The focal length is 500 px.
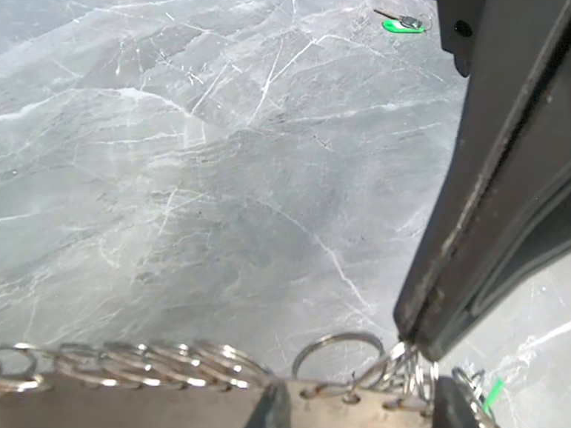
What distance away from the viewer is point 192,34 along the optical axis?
1.363 feet

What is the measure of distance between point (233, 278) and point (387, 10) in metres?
0.356

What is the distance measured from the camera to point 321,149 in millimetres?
353

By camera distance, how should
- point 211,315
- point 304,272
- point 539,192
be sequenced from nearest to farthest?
point 539,192, point 211,315, point 304,272

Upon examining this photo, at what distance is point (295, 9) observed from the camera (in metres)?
0.475

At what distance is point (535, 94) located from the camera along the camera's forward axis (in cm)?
9.9

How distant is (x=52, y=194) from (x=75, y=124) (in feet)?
0.180

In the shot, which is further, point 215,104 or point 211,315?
point 215,104

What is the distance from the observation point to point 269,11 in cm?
46.3

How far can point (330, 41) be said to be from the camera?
446 millimetres

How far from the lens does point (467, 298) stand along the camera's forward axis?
0.100 metres

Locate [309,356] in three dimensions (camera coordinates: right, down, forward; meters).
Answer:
(0.013, 0.063, 0.260)

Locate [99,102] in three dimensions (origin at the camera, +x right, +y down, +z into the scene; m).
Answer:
(-0.121, -0.071, 0.346)

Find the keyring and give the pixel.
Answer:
(99, 426)

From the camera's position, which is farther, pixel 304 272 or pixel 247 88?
pixel 247 88

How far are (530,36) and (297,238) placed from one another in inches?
8.40

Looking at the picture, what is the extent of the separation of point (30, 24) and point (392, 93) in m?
0.282

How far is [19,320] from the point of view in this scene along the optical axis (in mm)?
251
